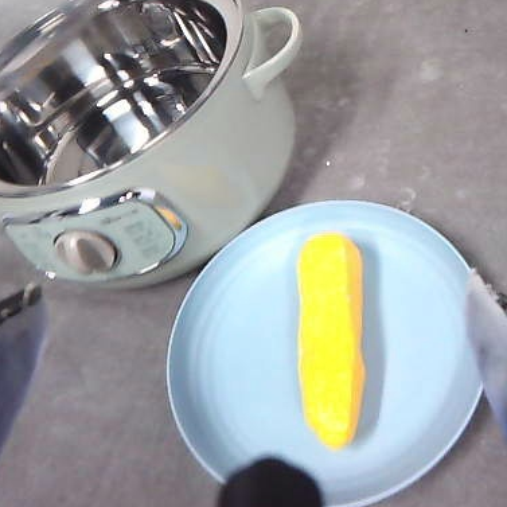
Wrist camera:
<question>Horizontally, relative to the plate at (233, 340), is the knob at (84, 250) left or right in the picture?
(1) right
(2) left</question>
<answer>2</answer>
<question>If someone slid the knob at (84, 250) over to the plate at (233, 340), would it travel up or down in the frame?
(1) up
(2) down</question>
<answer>2</answer>
